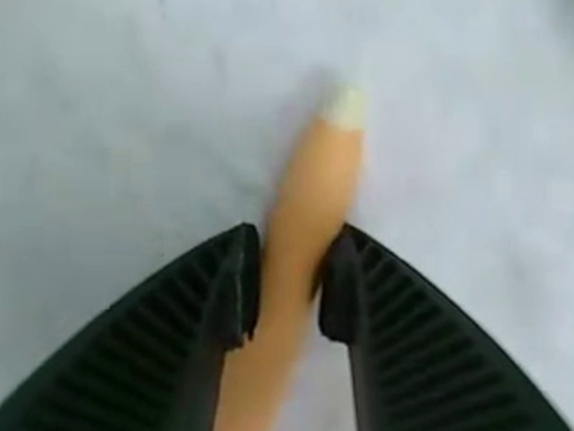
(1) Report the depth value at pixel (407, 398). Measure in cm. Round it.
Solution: Its depth is about 10 cm.
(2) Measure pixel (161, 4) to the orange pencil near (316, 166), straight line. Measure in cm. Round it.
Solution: roughly 4 cm
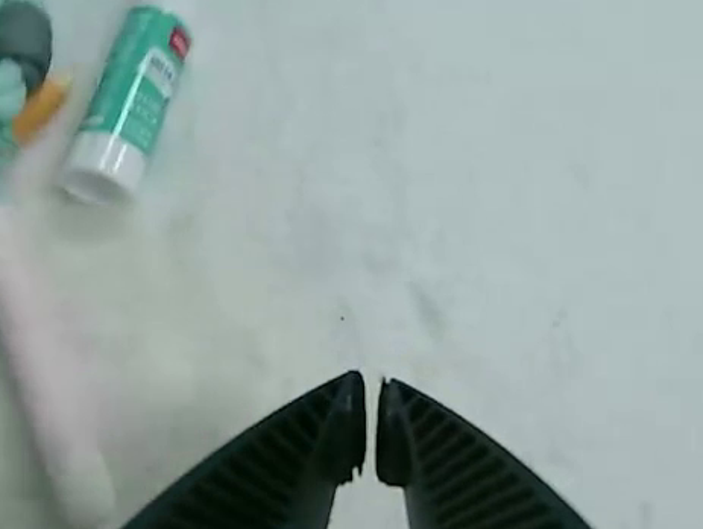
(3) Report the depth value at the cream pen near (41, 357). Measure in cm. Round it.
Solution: Its depth is about 20 cm.
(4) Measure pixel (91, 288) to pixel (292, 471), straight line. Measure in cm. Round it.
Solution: roughly 12 cm
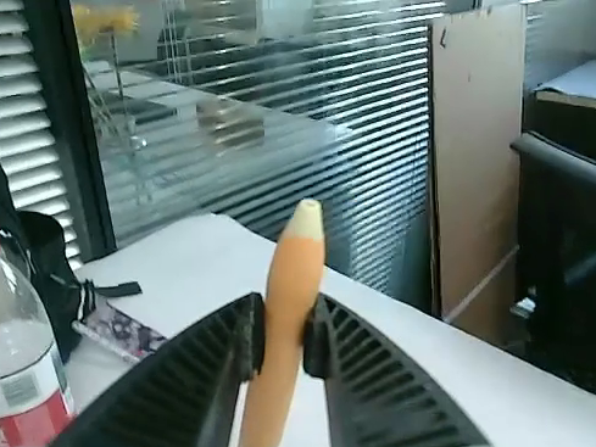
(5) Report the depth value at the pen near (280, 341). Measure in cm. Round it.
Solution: Its depth is about 13 cm.
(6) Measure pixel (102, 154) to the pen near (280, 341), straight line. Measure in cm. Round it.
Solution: roughly 68 cm
